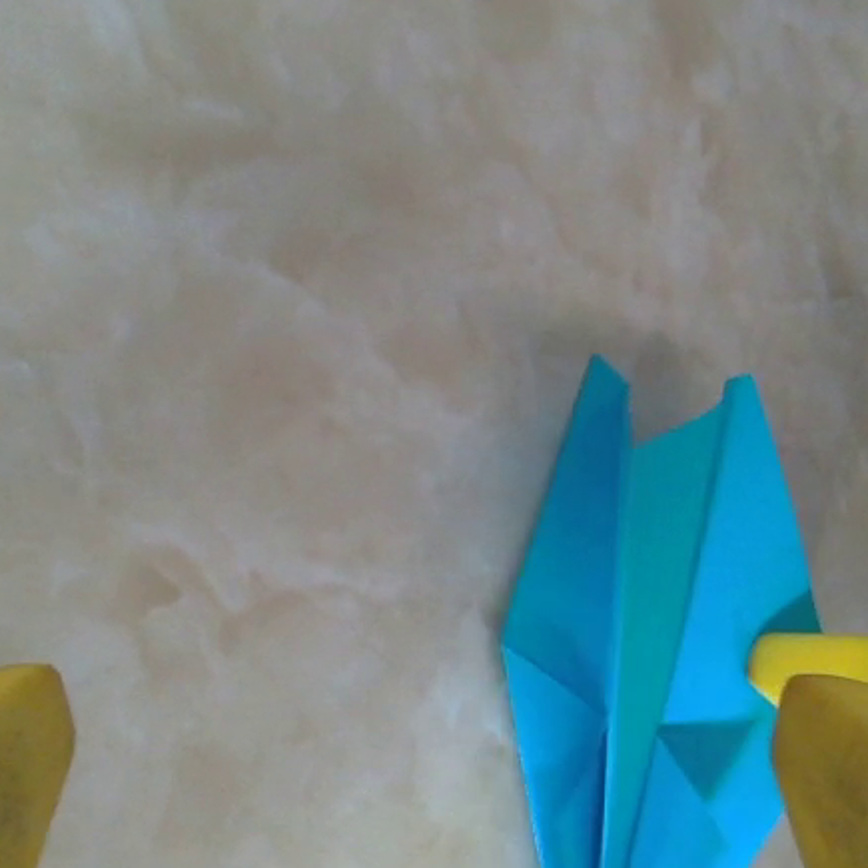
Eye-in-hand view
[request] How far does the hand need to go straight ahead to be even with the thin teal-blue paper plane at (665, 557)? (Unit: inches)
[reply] 4.6
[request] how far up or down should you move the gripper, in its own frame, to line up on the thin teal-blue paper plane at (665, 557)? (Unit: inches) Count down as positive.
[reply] 2.4
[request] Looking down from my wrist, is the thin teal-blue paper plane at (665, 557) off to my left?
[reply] No
